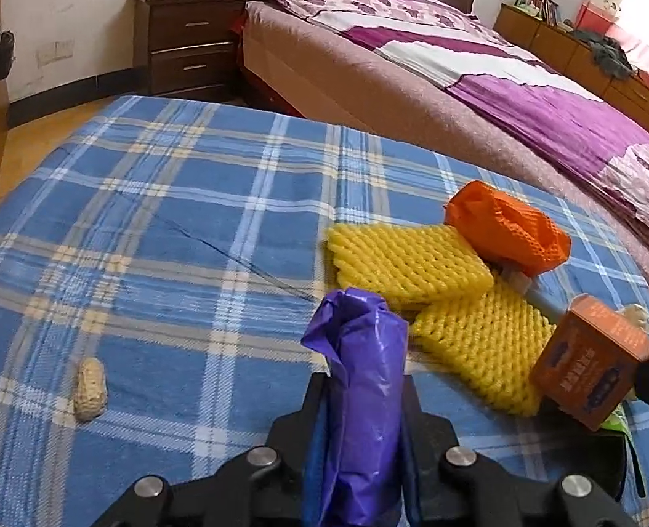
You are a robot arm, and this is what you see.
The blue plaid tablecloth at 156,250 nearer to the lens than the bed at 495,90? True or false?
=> true
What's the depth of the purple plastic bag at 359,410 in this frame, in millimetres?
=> I'd say 91 mm.
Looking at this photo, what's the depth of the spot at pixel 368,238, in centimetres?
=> About 21.3 cm from the camera.
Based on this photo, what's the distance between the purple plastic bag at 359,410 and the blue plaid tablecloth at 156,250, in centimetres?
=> Close to 15.4 cm.
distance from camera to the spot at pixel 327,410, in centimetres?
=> Around 10.1 cm.
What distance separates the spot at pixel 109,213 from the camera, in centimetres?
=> I'd say 20.8 cm.
